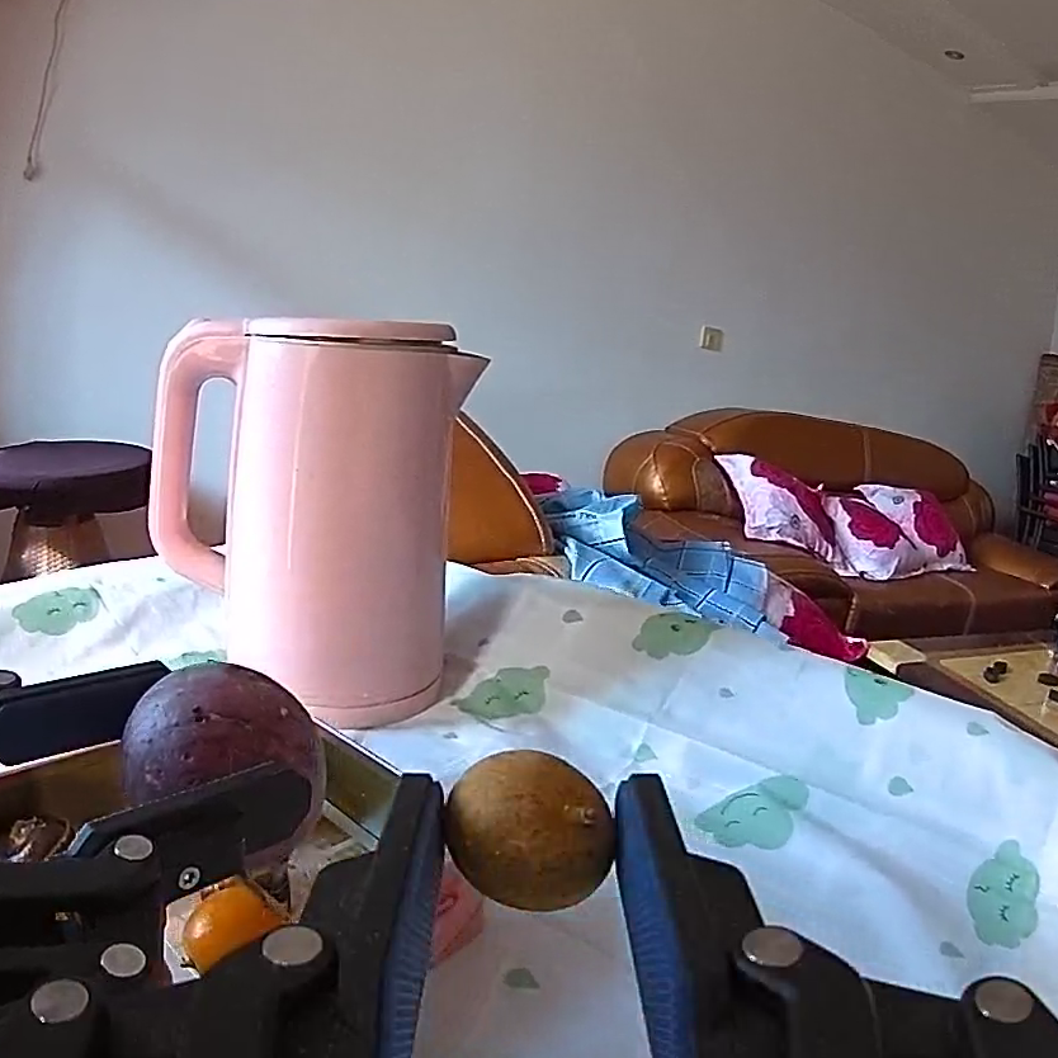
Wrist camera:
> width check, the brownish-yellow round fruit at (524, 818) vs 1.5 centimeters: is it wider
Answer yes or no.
yes
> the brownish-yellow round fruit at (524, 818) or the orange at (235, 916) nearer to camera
brownish-yellow round fruit
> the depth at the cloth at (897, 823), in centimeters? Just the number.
37.0
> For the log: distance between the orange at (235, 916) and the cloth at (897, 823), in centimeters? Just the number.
32.6
